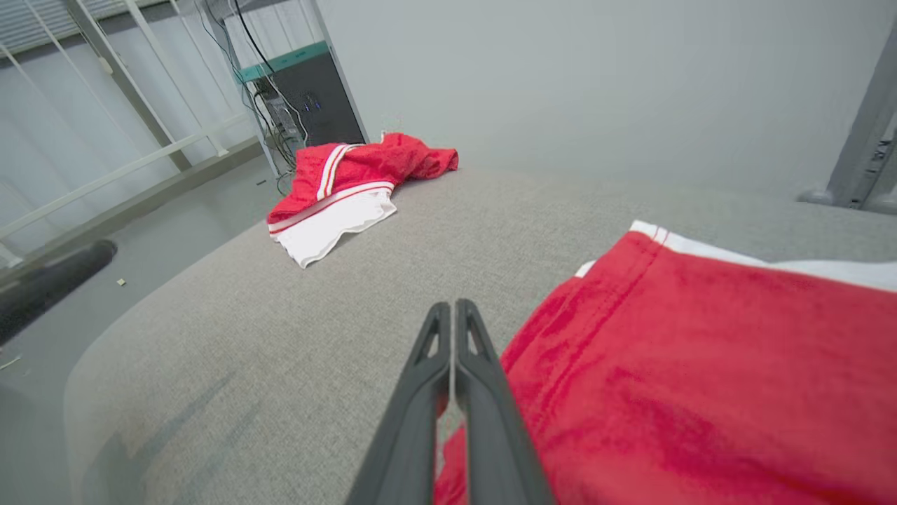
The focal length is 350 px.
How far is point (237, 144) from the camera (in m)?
2.238
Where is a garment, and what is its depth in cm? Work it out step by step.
Position in the image: (350, 174)
Endpoints: (269, 229), (416, 138)
Span in the image = sqrt((416 - 269)^2 + (229 - 138)^2) = 173 px
True span: about 20.0 cm
Depth = focal length * true span / span in the image = 350 * 20.0 / 173 = 40.5 cm
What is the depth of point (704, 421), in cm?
10.0
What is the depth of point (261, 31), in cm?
215.9
